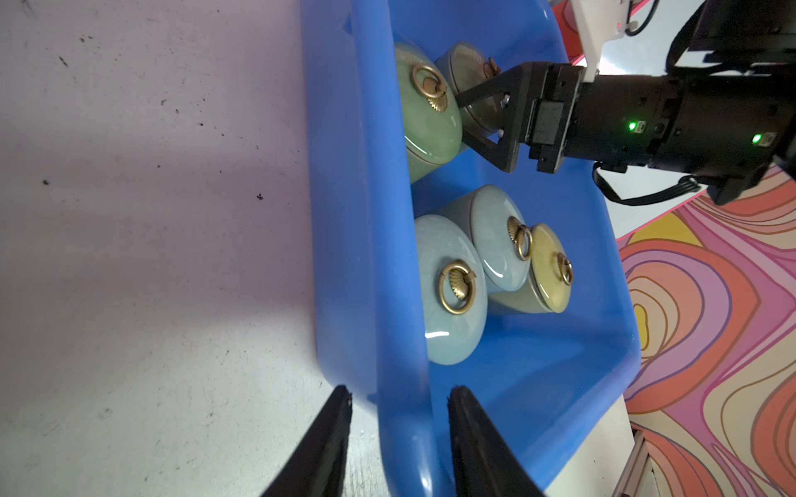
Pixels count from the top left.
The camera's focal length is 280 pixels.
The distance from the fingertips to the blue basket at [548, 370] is 17.4 centimeters.
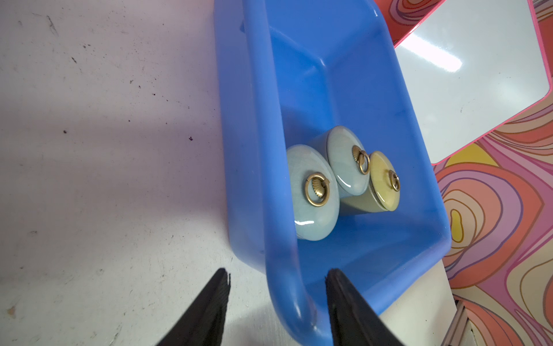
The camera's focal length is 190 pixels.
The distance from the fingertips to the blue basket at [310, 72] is 37.5 centimeters.
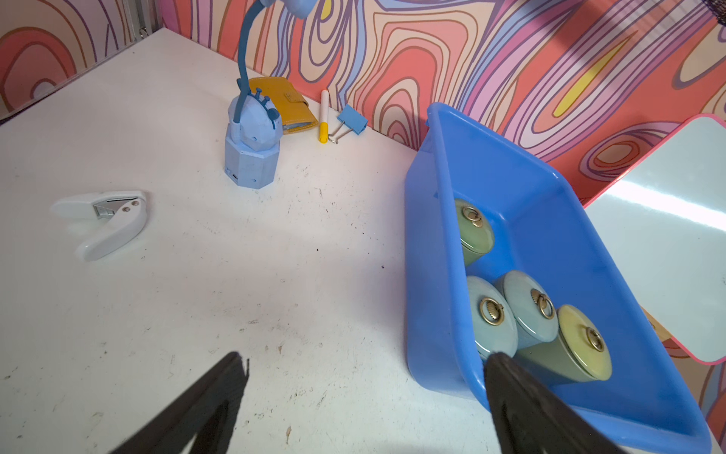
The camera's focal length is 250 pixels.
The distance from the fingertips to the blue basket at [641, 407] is 38.9 centimeters.
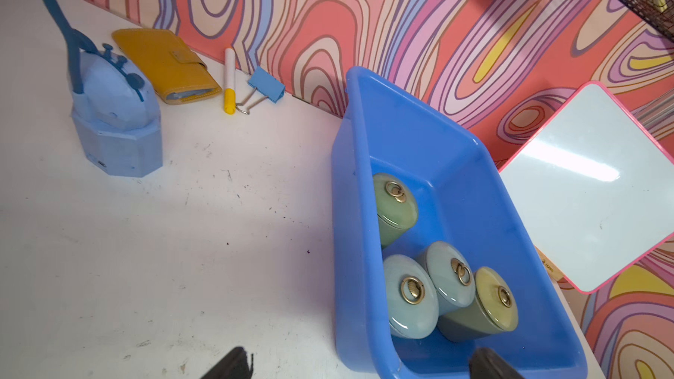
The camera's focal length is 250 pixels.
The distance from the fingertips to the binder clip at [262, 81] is 44.3 centimeters.
